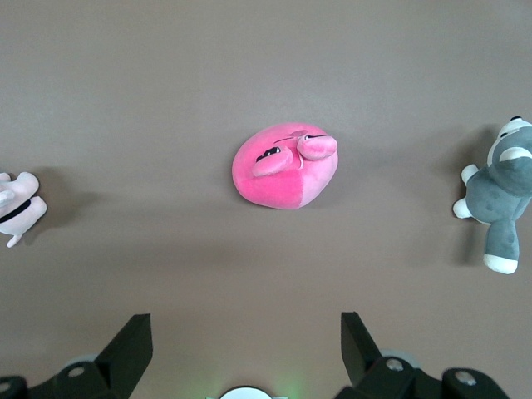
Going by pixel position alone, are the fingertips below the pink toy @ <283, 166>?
Yes.
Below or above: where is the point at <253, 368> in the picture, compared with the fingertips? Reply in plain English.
The point at <253, 368> appears below the fingertips in the picture.
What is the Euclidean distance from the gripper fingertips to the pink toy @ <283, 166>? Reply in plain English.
Measured at the fingertips, my distance to the pink toy @ <283, 166> is 330mm.
